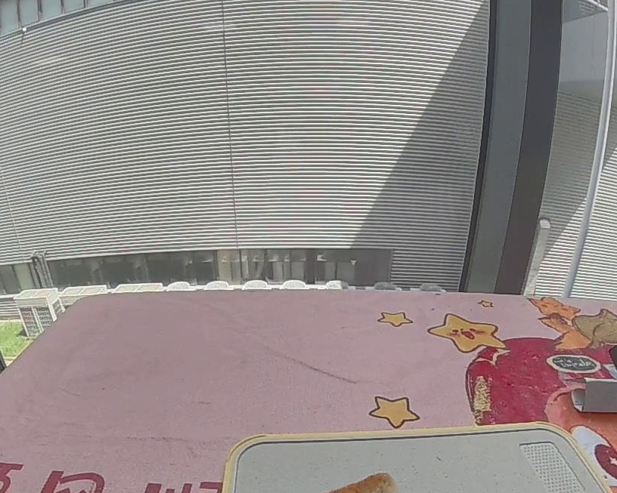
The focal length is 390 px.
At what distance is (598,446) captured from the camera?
0.242 m

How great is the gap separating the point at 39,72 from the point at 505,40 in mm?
984

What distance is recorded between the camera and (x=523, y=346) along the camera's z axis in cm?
39.0

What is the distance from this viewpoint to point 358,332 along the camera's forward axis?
40.6cm

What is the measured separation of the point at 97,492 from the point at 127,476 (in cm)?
2.3

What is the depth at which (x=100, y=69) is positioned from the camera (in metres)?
0.802

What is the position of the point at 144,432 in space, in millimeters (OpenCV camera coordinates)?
(-122, 132, 253)

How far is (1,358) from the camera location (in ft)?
3.414

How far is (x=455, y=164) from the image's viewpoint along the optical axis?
2.819 ft

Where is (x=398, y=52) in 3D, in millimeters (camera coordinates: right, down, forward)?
(179, -396, 793)

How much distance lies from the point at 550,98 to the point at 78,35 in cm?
95.5

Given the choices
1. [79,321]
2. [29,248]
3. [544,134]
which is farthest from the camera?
[29,248]

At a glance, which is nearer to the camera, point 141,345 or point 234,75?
point 141,345

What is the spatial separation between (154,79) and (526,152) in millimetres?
754

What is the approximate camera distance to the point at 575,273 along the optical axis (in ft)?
2.883

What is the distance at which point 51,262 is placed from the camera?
3.080ft

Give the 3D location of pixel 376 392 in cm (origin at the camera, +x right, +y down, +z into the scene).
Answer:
(5.8, 11.8, 30.8)

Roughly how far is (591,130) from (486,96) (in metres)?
0.243

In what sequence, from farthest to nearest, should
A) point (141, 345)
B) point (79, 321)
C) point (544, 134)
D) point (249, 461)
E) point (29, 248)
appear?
point (29, 248) → point (544, 134) → point (79, 321) → point (141, 345) → point (249, 461)

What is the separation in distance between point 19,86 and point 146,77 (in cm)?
33.0

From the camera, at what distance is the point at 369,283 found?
941 mm

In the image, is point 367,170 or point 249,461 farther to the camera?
point 367,170

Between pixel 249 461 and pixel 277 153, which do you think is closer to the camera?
pixel 249 461
